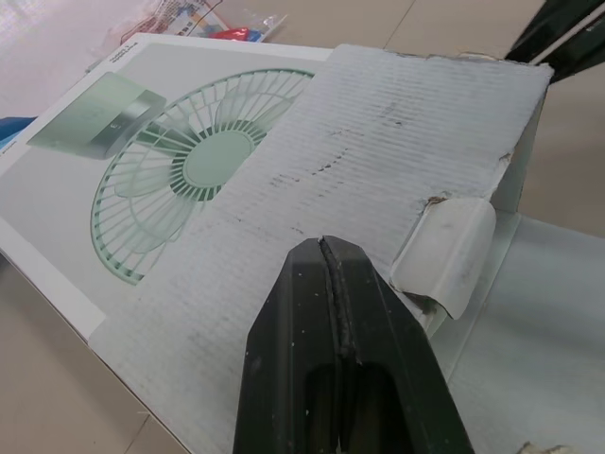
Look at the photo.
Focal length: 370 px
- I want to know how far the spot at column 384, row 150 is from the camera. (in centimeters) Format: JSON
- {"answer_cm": 11.5}
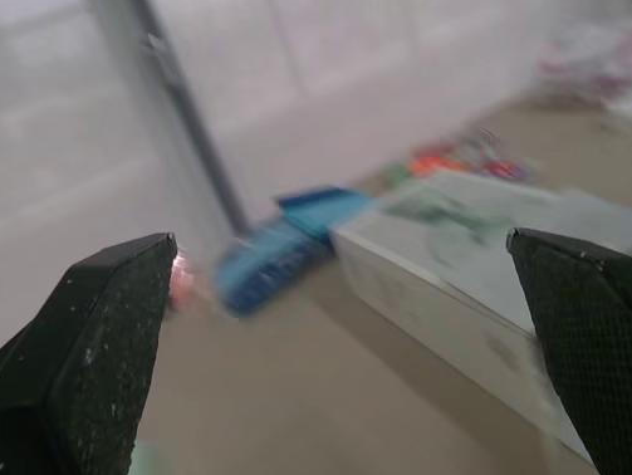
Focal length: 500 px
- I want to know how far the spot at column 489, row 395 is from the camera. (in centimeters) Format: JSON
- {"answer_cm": 35.9}
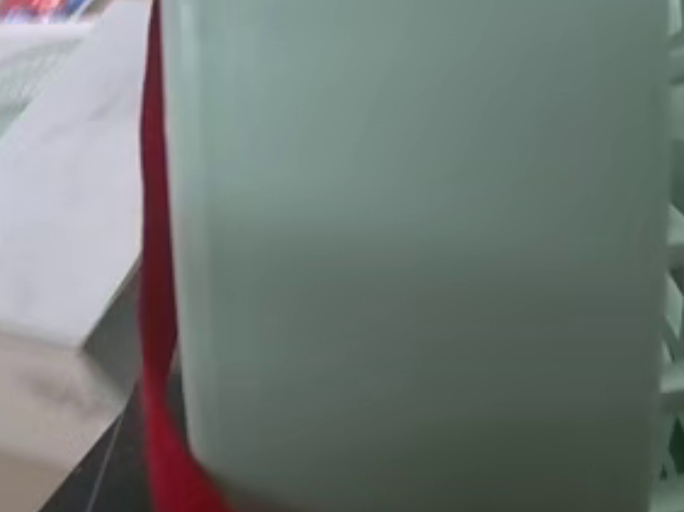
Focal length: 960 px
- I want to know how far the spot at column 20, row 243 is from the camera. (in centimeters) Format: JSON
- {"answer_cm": 29.8}
